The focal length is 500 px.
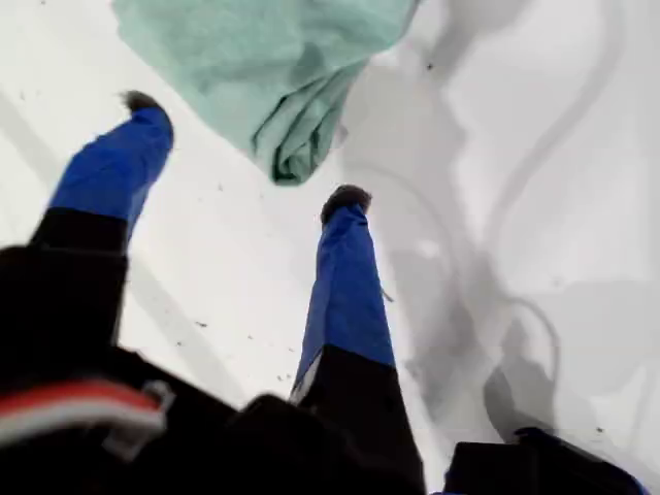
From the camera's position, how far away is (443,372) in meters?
0.344

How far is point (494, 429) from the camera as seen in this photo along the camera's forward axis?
1.106 ft

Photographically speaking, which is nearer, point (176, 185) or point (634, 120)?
point (634, 120)

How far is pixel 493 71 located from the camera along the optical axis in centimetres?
26.5

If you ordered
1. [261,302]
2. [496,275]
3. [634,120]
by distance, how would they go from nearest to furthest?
[634,120]
[496,275]
[261,302]

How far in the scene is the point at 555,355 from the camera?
12.09 inches

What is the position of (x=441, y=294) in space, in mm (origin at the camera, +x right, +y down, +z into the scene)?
(75, 31, 329)

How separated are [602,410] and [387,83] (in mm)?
233

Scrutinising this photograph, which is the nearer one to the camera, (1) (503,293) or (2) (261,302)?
(1) (503,293)

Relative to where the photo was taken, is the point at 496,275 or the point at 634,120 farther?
the point at 496,275

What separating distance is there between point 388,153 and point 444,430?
7.77 inches

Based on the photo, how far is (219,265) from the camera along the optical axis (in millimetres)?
420

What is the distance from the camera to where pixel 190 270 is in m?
0.439

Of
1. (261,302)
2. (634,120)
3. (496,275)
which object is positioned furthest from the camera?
(261,302)

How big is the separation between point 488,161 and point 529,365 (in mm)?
129

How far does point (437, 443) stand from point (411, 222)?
16.3cm

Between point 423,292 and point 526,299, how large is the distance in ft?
0.207

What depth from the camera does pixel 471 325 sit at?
32.6 centimetres

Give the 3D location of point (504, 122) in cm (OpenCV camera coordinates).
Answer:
(9.6, -6.8, 27.4)

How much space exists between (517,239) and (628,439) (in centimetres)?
13.5

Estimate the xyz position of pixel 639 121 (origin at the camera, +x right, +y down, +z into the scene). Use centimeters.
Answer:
(14.6, -5.9, 23.7)

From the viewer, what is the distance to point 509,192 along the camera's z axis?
0.959 feet

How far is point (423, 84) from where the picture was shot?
0.945ft
